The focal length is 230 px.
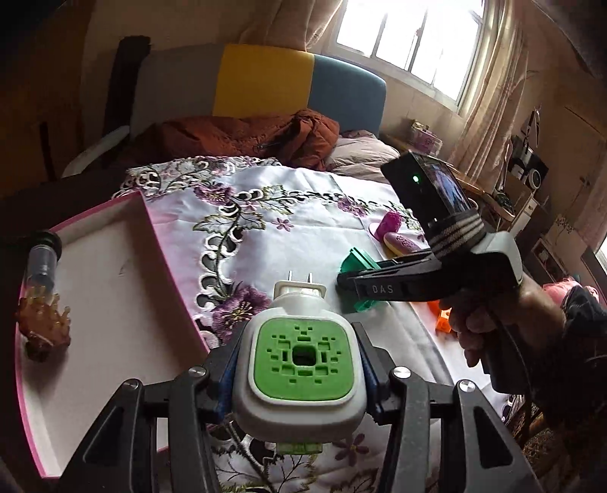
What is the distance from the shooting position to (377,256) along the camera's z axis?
0.312 metres

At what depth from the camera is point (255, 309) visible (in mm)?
207

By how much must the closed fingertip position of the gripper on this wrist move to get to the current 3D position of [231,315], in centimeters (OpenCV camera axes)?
(-6.0, 1.1, 7.0)

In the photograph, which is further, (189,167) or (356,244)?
(189,167)

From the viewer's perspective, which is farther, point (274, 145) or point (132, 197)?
point (274, 145)

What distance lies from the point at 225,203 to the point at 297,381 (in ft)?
0.988

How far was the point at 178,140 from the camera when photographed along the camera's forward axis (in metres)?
0.557

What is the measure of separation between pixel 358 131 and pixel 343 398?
3.530ft

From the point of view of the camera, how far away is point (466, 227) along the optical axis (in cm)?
11.7

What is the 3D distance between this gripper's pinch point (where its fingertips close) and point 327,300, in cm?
10.9

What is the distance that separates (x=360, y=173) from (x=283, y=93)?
50.1cm

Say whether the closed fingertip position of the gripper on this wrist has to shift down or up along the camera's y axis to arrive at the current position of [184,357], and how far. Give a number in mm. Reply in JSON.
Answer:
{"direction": "down", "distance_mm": 37}

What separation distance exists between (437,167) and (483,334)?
0.443ft

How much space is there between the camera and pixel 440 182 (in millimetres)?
131

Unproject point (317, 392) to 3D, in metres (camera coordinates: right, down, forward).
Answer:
(0.007, 0.044, 0.071)

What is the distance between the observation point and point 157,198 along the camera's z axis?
0.296 meters

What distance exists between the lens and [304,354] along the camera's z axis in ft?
0.289

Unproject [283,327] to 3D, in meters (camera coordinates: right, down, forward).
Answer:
(-0.006, 0.026, 0.093)

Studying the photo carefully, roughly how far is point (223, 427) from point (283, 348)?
10.7 cm

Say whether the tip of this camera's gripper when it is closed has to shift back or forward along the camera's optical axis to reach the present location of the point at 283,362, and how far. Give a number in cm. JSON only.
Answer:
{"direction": "back", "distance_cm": 5.0}

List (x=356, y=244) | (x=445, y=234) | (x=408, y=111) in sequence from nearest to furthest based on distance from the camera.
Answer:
(x=445, y=234), (x=356, y=244), (x=408, y=111)

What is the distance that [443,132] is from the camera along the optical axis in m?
1.230

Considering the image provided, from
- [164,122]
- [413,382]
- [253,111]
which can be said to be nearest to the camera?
[413,382]

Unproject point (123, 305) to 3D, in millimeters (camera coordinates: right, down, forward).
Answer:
(-163, 38, 171)

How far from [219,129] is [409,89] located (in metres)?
1.209

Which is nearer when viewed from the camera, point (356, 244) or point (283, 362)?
point (283, 362)

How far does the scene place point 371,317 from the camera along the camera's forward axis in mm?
232
